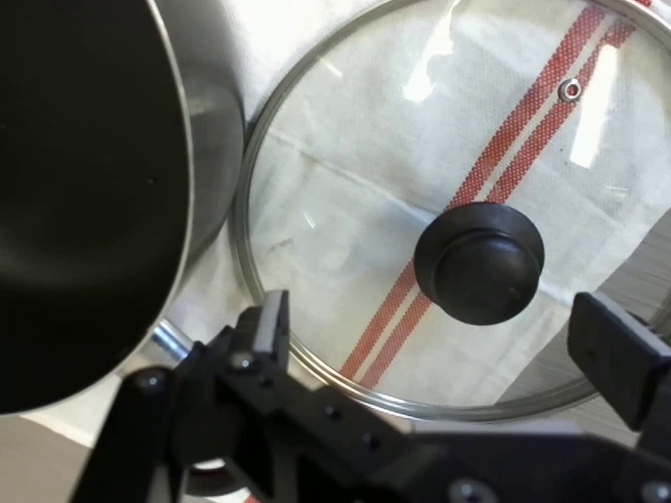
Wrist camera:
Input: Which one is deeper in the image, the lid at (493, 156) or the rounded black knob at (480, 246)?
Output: lid
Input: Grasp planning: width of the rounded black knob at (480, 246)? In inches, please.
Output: 2.2
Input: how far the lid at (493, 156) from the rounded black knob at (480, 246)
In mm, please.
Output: 59
